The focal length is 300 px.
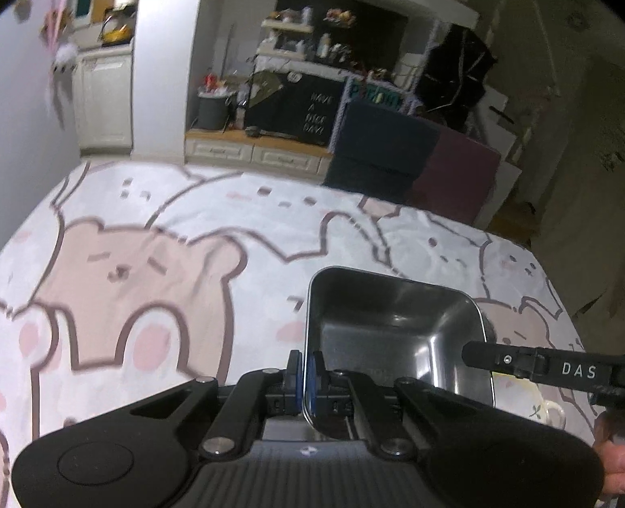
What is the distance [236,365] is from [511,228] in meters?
2.989

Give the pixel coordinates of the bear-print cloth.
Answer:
[146, 283]

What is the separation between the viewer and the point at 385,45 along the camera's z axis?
1.873 meters

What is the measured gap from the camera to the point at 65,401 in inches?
8.36

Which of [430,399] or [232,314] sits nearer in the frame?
[430,399]

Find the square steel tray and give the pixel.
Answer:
(394, 332)

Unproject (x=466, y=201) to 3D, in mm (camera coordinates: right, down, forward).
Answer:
(1190, -430, 2112)

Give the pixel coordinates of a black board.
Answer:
[312, 113]

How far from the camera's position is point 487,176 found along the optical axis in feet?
6.471

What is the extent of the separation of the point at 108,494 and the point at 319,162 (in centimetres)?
221.9

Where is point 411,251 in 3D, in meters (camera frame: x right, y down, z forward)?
(0.185, -0.007, 0.547)

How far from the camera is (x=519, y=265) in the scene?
639mm

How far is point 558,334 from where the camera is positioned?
19.22 inches

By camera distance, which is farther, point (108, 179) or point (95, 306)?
point (108, 179)

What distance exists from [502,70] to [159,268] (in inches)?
93.40

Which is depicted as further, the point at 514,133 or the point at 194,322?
the point at 514,133

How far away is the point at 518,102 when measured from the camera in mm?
1683

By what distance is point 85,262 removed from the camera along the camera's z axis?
1.153ft

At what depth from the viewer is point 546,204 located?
2.422 m

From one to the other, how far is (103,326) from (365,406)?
0.346 metres
